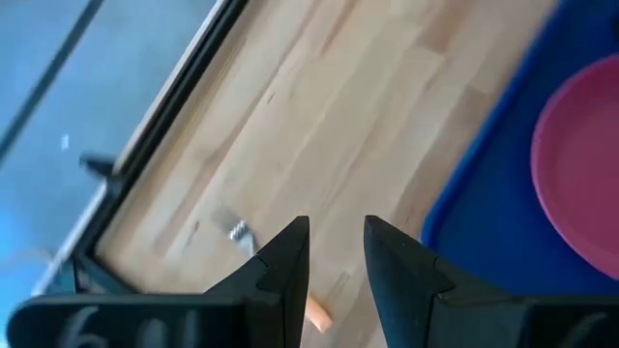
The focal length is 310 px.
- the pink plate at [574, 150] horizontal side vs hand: right
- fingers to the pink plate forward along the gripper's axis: 25.0 cm
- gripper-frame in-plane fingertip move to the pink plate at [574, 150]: right by 29.2 cm and down by 3.7 cm
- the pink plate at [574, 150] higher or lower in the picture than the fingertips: higher
